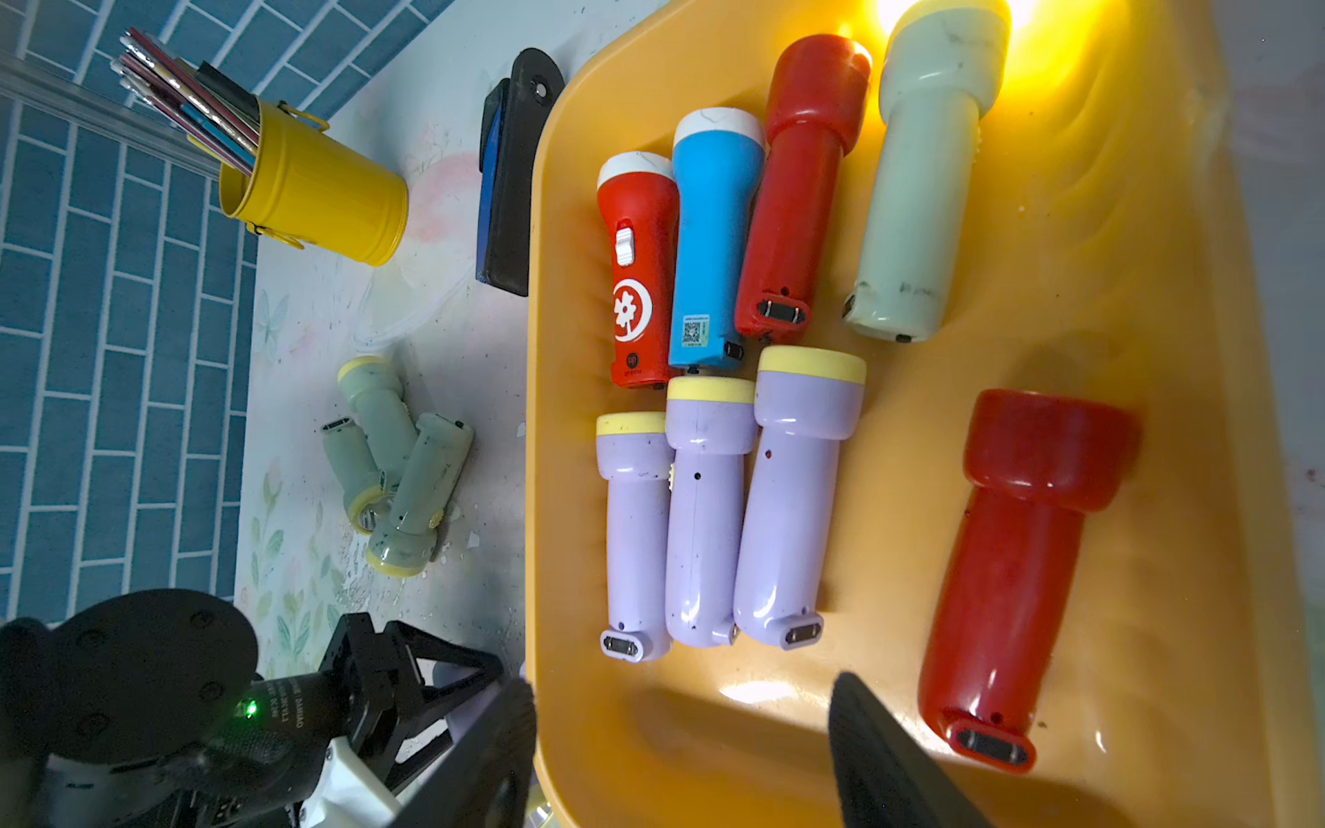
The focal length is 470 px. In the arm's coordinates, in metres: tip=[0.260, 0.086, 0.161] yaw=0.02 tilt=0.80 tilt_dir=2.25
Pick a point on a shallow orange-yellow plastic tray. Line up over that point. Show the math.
Shallow orange-yellow plastic tray: at (1101, 303)
Going straight down, the gripper lands at: (839, 585)
Error right in the image ≈ 0.102 m
Error up in the image ≈ 0.108 m
Image right, in the arm's axes = (cos(yaw), sin(yaw)) = (cos(0.02), sin(0.02)) = (1.000, 0.020)
Image up, in the arm's axes = (-sin(yaw), cos(yaw)) = (-0.020, 1.000)
Move = error right × image right + error up × image up = 0.102 × (1.000, 0.020) + 0.108 × (-0.020, 1.000) = (0.100, 0.110) m
Goal = tip + move = (0.260, 0.086) + (0.100, 0.110) = (0.360, 0.196) m
Distance to move = √(0.100² + 0.110²) = 0.149 m
Lined up before the move (within 0.02 m)? 0.149 ≥ 0.02, so no
